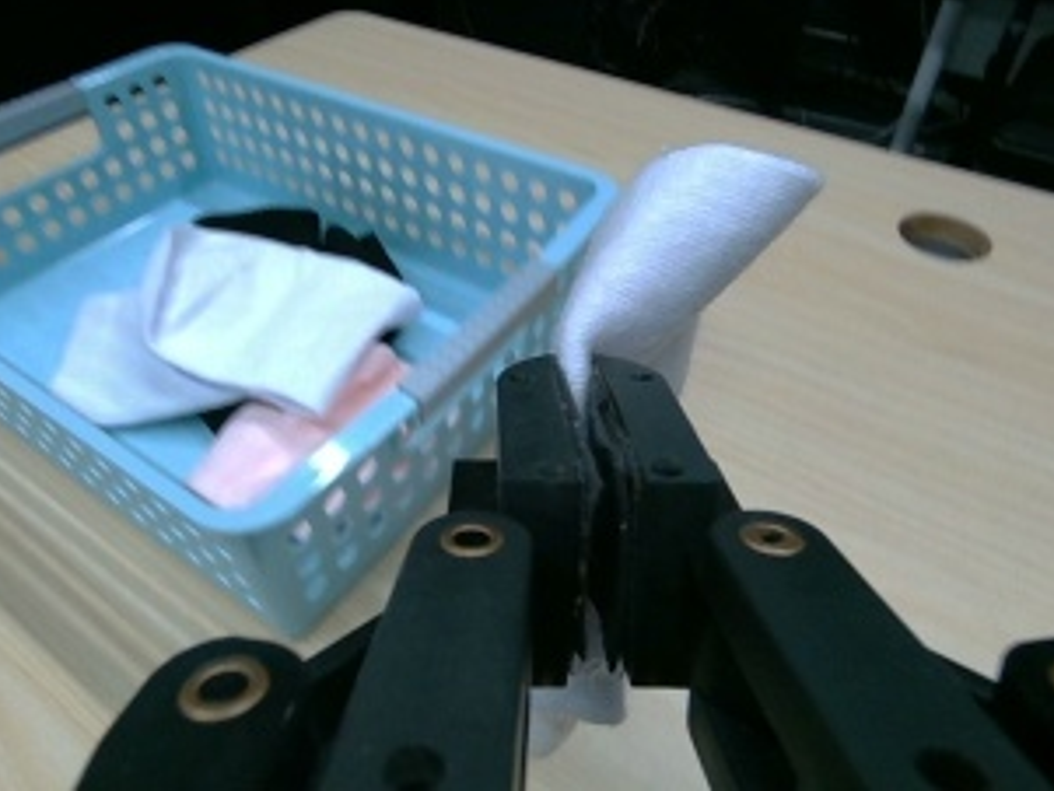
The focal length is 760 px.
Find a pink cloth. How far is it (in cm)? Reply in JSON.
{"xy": [267, 435], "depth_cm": 30.0}
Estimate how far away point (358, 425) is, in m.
0.219
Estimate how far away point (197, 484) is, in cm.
28.3
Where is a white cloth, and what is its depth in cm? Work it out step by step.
Location: (253, 316)
Edge pixels: (75, 329), (418, 311)
Size in pixels = sqrt((418 - 75)^2 + (329 - 311)^2) = 343 px
True size: about 15.6 cm
Depth = focal length * true size / size in pixels = 760 * 15.6 / 343 = 34.6 cm
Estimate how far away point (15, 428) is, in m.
0.321
